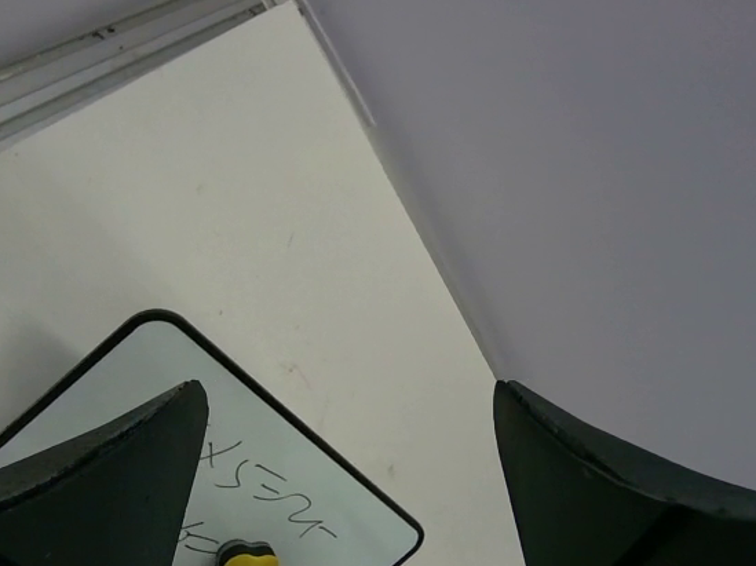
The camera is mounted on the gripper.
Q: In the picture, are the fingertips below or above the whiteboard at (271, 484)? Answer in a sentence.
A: The fingertips appear above the whiteboard at (271, 484) in the picture.
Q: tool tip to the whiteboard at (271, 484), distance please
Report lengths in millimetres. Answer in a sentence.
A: Measured at the fingertips, my distance to the whiteboard at (271, 484) is 235 mm.
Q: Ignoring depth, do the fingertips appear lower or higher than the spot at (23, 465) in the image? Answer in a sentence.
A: The fingertips are higher in the image.
